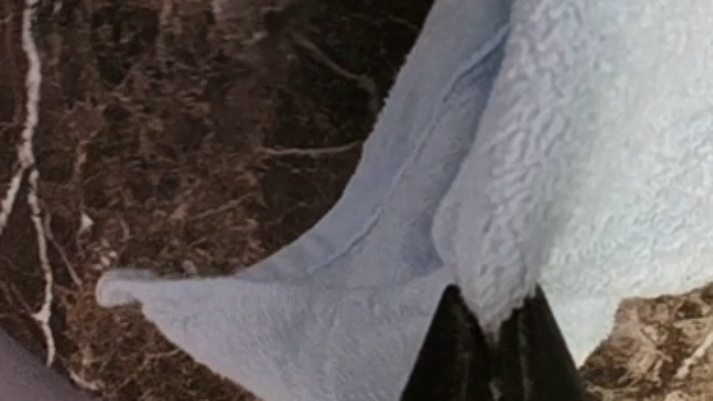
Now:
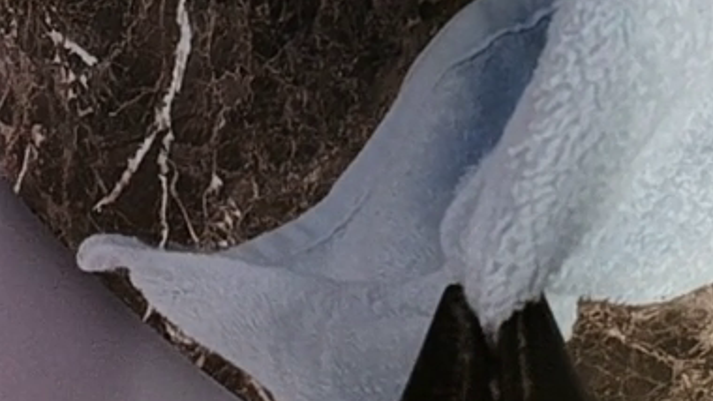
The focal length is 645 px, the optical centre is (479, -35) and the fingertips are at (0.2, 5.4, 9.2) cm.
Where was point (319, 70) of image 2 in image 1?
[169, 95]
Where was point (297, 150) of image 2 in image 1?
[159, 185]
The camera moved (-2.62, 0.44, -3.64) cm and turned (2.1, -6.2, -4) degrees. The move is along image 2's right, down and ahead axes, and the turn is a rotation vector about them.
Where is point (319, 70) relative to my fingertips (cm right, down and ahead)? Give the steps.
Match in image 1: (169, 95)
Lens distortion: too large to triangulate
Depth ≈ 25.4 cm
Right of the camera ≈ -6.5 cm
Down from the camera ≈ 4.2 cm
Offset = (right, down, depth) − fingertips = (-6.5, 4.2, 25.4) − (0.2, 5.4, 9.2) = (-6.7, -1.2, 16.2) cm
Between the fingers? no
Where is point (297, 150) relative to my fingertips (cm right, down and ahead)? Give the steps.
Match in image 1: (159, 185)
Lens distortion: too large to triangulate
Depth ≈ 26.0 cm
Right of the camera ≈ -7.8 cm
Down from the camera ≈ 7.9 cm
Offset = (right, down, depth) − fingertips = (-7.8, 7.9, 26.0) − (0.2, 5.4, 9.2) = (-8.0, 2.5, 16.8) cm
Between the fingers? no
